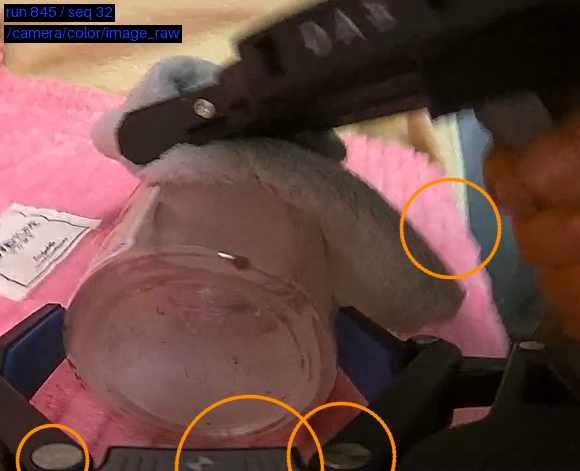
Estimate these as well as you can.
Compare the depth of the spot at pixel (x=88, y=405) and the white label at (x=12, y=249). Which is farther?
white label at (x=12, y=249)
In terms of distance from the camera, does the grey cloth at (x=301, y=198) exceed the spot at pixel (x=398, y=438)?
Yes.
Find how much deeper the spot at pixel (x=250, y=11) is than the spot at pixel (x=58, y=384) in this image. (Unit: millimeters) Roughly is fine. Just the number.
318
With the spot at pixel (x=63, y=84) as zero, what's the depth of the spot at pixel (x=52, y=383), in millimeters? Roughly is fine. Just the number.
-379
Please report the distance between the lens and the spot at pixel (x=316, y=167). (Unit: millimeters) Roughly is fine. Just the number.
156
